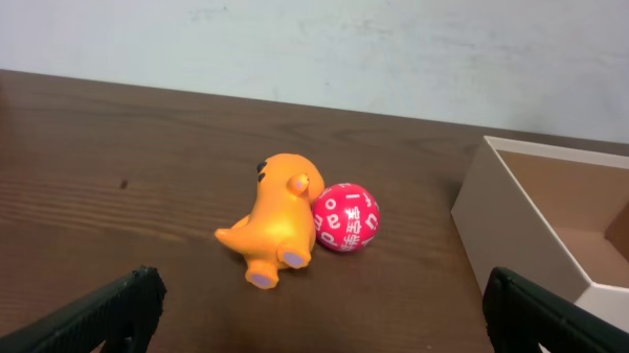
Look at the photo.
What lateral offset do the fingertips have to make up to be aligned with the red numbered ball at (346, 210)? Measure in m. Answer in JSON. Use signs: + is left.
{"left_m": -0.025}
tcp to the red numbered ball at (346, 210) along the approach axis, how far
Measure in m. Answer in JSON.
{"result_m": 0.175}
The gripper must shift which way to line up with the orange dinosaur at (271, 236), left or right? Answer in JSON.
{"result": "left"}
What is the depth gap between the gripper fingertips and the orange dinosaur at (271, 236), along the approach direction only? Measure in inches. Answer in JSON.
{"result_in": 5.3}
